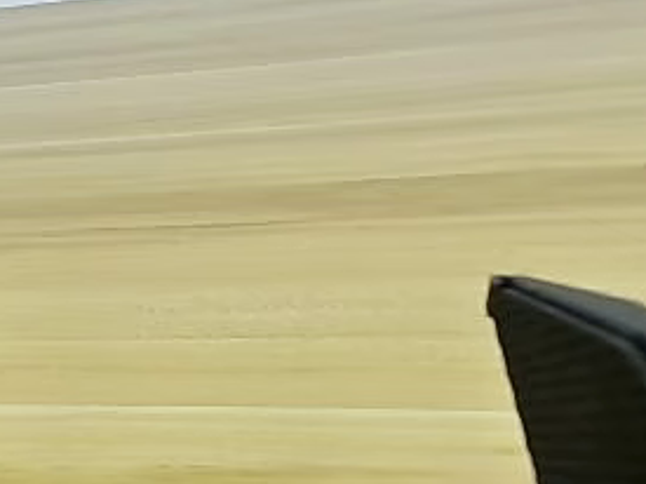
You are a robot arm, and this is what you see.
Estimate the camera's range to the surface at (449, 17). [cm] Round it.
49 cm
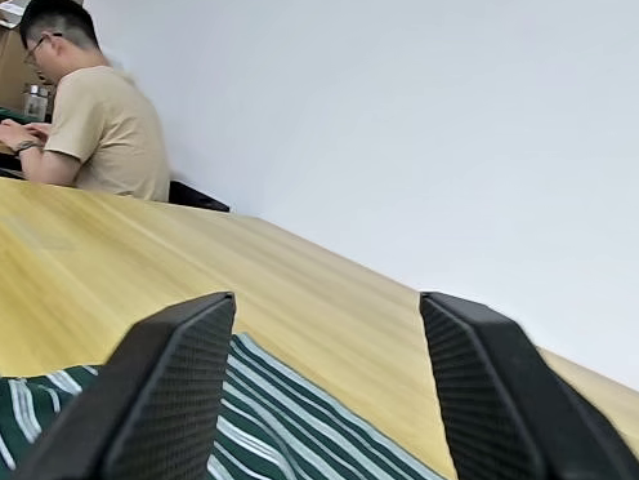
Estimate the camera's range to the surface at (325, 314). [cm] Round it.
55 cm
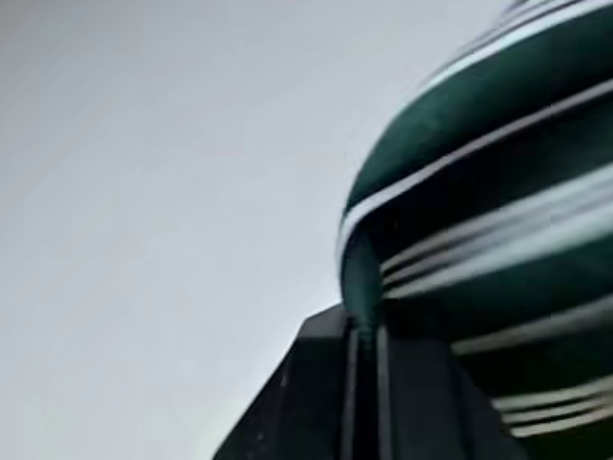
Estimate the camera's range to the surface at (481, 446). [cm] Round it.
6 cm
